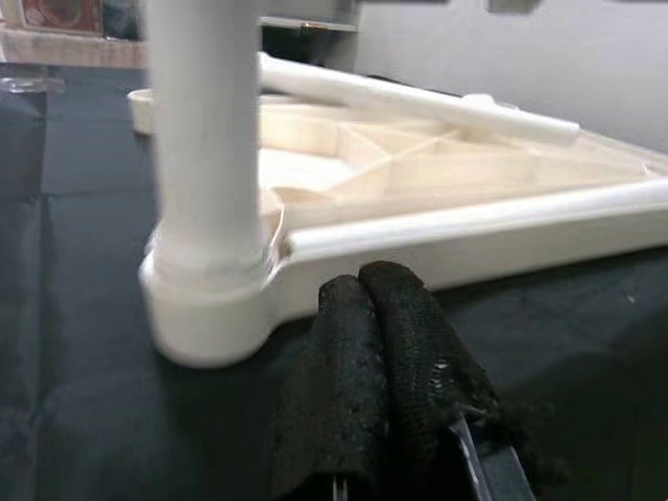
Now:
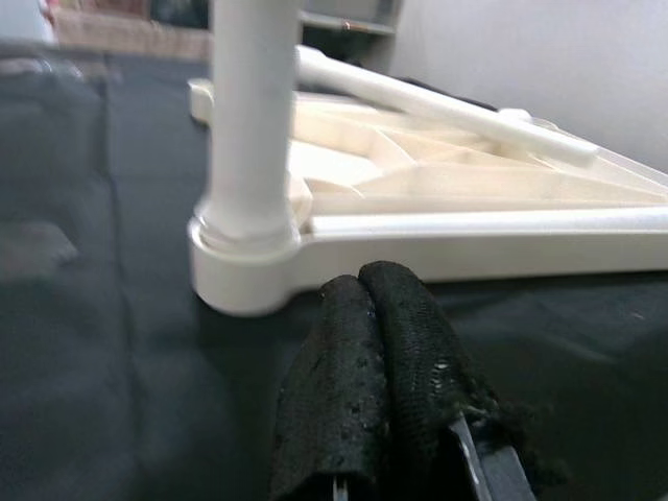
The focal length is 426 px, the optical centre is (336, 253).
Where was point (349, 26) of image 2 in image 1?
[308, 27]
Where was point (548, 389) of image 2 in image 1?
[546, 393]
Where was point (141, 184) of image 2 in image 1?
[80, 201]
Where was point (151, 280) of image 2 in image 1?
[83, 309]
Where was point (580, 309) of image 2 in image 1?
[572, 298]
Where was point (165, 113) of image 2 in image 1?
[113, 125]
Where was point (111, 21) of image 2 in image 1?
[61, 38]
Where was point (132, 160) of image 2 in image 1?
[71, 176]
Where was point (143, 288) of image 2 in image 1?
[72, 319]
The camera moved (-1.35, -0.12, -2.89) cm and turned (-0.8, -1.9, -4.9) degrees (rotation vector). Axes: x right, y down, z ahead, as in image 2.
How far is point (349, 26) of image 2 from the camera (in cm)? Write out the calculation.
Match in image 1: (308, 27)
Lens distortion: small
With the camera's turn undone = (308, 27) rotated by (0.8, 1.9, 4.9) degrees = (342, 19)
Disparity in x = 342 - 349 = -7 px, too small to triangulate
Depth ≈ 92.3 cm
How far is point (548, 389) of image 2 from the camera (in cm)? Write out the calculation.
Match in image 1: (546, 393)
Lens distortion: small
With the camera's turn undone = (546, 393) rotated by (0.8, 1.9, 4.9) degrees = (550, 407)
Disparity in y = 407 - 389 = 18 px
Pixels from centre = 407 - 253 = 154 px
Depth = (focal length × move down - pixels from centre × move ahead) / disparity = (426 × (-0.12) - 154 × (-2.89)) / 18 = (-51.12 - (-445.06)) / 18 = 393.94 / 18 = 21.9 cm
